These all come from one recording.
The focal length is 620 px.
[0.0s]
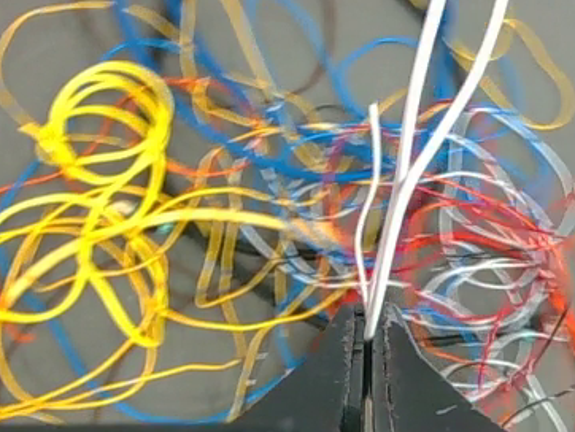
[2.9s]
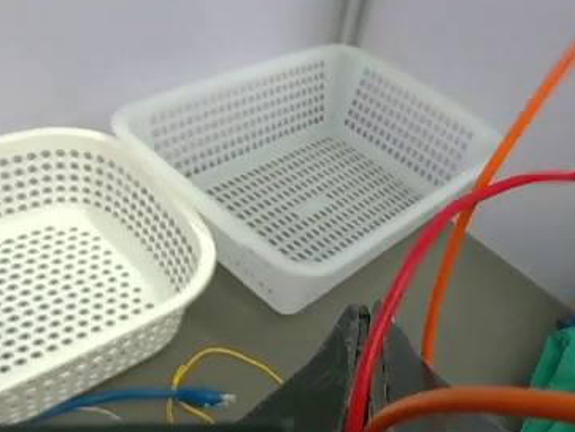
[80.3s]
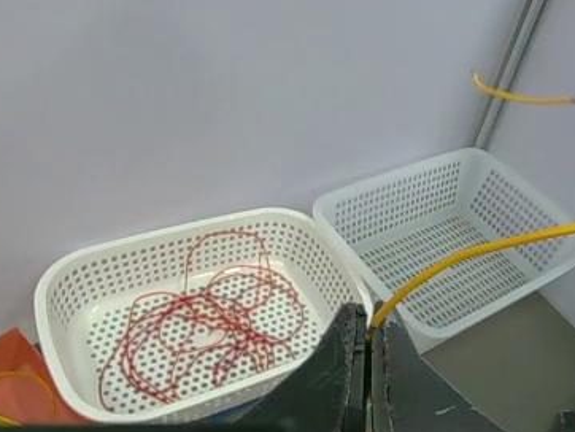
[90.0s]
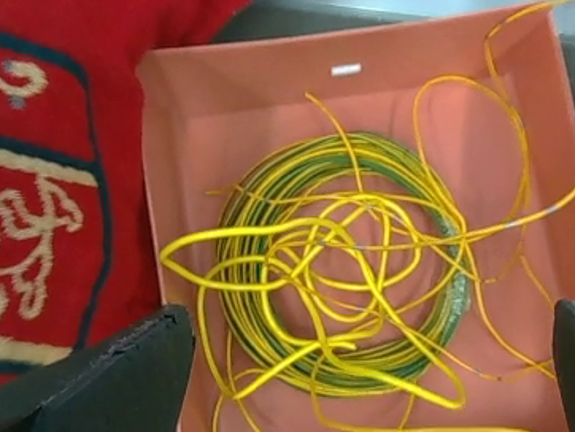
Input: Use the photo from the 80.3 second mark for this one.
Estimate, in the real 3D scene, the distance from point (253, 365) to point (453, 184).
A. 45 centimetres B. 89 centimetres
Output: A
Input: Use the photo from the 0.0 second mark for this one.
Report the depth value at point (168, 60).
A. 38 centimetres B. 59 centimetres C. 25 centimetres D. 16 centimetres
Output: A
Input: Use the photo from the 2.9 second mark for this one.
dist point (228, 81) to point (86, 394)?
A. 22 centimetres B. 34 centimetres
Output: B
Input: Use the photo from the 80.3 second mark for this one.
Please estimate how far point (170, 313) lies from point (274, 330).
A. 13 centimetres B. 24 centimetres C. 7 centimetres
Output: A
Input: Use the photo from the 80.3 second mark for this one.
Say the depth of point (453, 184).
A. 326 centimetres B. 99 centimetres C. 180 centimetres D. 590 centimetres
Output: B
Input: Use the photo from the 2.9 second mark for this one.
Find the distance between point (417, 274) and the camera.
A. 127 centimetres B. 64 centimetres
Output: B
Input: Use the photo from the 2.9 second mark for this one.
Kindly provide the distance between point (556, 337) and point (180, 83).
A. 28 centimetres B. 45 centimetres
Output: B
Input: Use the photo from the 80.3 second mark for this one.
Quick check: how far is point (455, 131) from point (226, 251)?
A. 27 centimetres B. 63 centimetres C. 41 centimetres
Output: C
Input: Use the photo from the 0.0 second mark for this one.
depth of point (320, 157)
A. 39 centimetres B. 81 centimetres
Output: A
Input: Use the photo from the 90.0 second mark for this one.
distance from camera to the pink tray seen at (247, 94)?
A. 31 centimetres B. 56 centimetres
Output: A
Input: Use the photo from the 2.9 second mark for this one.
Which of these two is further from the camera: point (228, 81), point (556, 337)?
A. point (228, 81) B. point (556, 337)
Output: A
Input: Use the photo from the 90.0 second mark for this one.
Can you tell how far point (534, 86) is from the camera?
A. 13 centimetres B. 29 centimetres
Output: B
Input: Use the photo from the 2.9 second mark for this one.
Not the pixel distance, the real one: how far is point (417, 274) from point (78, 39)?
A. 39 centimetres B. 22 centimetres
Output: A
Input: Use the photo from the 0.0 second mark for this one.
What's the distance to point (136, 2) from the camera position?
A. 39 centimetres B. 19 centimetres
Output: A
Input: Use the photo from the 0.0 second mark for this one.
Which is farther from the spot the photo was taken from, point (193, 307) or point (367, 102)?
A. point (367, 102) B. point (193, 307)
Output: A
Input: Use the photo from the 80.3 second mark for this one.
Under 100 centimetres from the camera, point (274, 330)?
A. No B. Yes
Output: B
